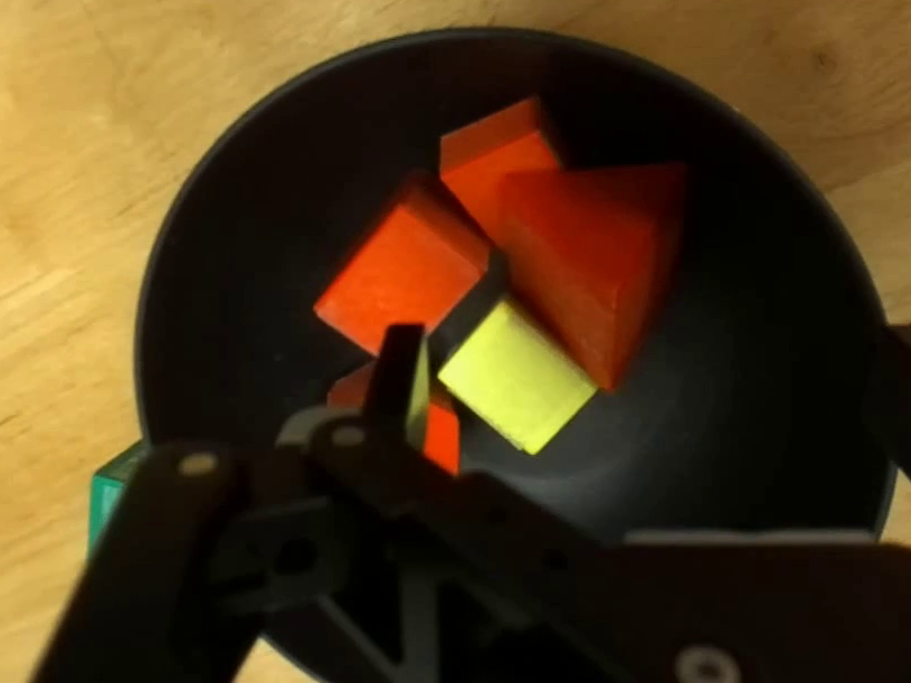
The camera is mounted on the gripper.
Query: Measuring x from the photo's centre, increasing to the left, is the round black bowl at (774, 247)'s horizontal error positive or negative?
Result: negative
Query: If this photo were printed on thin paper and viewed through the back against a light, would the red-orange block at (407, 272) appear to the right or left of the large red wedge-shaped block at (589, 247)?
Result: right
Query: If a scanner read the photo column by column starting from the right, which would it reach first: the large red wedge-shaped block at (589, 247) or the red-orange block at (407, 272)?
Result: the large red wedge-shaped block
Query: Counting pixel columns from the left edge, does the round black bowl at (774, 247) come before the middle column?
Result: no
